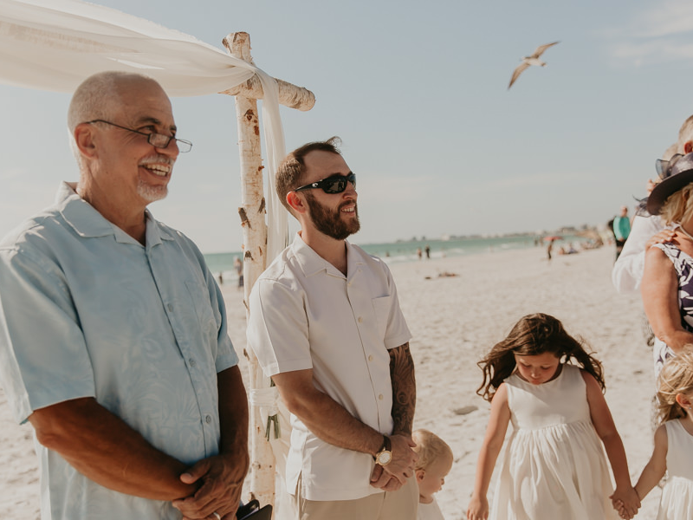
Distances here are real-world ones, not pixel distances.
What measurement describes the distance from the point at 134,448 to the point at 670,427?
2444mm

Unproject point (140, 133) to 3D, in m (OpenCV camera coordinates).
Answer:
(-0.69, -0.42, 1.68)

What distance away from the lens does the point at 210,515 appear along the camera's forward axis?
5.35 feet

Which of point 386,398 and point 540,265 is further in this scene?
point 540,265

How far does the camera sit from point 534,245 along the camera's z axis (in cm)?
7545

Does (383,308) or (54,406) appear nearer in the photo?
(54,406)

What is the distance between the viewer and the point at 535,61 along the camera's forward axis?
10.2m

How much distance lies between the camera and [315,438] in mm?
2130

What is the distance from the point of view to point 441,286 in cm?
2149

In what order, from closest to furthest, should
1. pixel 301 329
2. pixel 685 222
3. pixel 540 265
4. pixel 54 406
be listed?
pixel 54 406, pixel 301 329, pixel 685 222, pixel 540 265

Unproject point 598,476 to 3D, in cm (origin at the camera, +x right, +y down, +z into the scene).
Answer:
(133, 114, 272)

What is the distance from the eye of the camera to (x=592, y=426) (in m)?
2.82

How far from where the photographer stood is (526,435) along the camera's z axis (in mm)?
2845

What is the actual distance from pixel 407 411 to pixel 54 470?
1435 mm

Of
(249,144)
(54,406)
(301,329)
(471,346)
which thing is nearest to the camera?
(54,406)

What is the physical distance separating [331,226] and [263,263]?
1.03 metres

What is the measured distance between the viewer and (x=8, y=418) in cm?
712

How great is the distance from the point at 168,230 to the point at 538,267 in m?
29.7

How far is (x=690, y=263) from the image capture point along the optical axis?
2473mm

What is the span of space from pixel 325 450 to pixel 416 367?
5.95m

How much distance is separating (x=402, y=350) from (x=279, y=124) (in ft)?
5.34

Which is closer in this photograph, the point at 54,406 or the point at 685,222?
the point at 54,406

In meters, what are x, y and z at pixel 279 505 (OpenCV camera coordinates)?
(-0.42, 1.55, 3.18)
